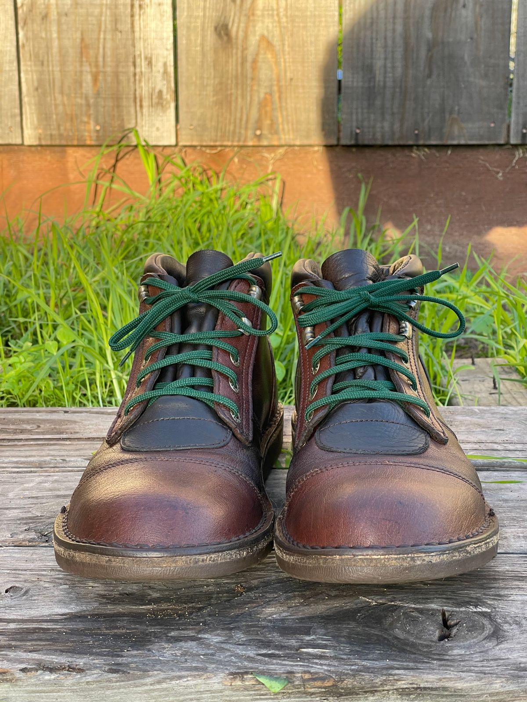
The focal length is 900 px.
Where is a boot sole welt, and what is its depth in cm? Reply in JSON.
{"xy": [174, 556], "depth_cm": 43.7}
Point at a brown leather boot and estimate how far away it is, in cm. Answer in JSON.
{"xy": [373, 437], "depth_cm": 48.5}
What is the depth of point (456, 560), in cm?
43.4
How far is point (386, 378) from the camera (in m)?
0.533
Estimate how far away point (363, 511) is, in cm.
44.1
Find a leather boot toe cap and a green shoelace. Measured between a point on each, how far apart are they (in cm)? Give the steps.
Leather boot toe cap: pixel (382, 507), depth ≈ 44.1 cm
Green shoelace: pixel (198, 338), depth ≈ 54.4 cm
Gap across the image ≈ 12.9 cm
Depth gap = 54.4 - 44.1 = 10.3 cm
Distance = sqrt(gap across the image^2 + depth gap^2) = sqrt(12.9^2 + 10.3^2) = 16.5 cm
